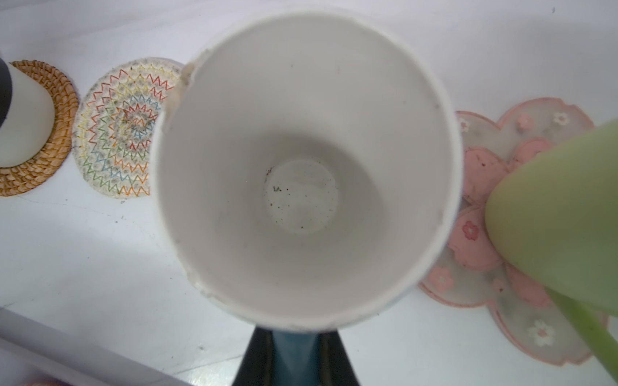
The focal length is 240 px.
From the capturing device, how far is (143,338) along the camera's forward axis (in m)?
0.16

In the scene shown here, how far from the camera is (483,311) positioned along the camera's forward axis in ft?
0.54

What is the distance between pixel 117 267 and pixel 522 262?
10.00 inches

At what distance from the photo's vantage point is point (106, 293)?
165 mm

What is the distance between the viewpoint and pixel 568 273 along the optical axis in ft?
0.38

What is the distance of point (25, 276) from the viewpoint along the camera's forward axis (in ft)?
0.55

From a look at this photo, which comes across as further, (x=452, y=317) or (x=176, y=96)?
(x=452, y=317)

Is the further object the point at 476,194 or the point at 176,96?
the point at 476,194

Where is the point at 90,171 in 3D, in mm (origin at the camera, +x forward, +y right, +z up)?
(172, -165, 16)

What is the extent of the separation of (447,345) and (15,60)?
1.280 ft

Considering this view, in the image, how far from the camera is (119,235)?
0.17 m

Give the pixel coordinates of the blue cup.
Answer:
[303, 169]

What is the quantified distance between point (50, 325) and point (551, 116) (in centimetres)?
37.2

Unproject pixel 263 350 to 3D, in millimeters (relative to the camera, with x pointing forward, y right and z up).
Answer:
(67, -13, -40)

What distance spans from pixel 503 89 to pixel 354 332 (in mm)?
188

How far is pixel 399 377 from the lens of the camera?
0.524ft

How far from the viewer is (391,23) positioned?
0.613 feet
